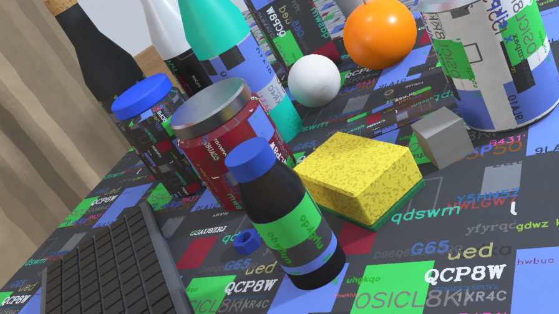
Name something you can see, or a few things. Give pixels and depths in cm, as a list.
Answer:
- ball [314, 80]: 58.3 cm
- nut [247, 242]: 45.0 cm
- jar [221, 131]: 47.1 cm

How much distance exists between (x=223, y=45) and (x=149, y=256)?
0.206 m

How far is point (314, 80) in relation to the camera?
1.914 feet

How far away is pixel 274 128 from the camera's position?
0.508 m

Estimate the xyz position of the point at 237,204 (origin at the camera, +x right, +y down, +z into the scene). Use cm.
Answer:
(-3.7, 4.2, 50.4)

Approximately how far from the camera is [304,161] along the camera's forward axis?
0.455 meters

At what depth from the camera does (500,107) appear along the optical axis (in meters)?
0.403

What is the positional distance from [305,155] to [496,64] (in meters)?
0.210

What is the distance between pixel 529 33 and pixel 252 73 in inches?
10.26

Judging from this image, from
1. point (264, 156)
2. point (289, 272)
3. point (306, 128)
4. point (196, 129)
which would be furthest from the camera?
point (306, 128)

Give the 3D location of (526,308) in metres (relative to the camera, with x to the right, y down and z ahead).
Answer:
(0.126, 0.078, 0.290)

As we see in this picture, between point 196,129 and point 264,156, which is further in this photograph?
point 196,129

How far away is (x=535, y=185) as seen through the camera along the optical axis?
0.359 m

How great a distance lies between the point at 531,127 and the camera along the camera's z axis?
1.343ft

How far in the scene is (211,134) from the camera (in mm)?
473

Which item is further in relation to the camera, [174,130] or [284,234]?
[174,130]

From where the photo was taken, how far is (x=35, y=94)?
904 millimetres

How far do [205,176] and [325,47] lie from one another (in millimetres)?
267
